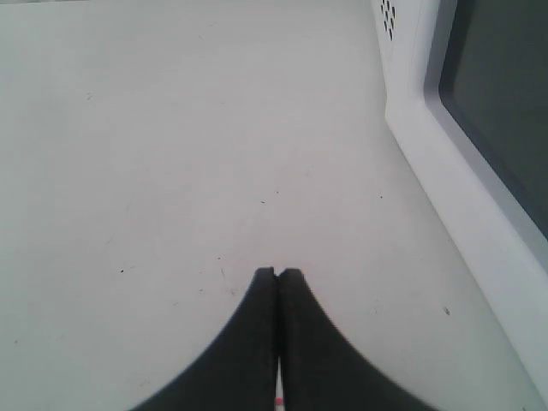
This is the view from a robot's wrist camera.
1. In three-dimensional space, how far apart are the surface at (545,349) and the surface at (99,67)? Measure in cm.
Straight line: 52.0 centimetres.
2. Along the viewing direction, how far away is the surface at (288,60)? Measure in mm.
It's about 503 millimetres away.
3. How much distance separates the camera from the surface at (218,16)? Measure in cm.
Somewhere near 61.6 centimetres.
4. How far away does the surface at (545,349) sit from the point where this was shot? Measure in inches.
Around 8.0 inches.
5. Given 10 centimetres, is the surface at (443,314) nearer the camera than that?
Nope
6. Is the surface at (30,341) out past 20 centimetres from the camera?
Yep
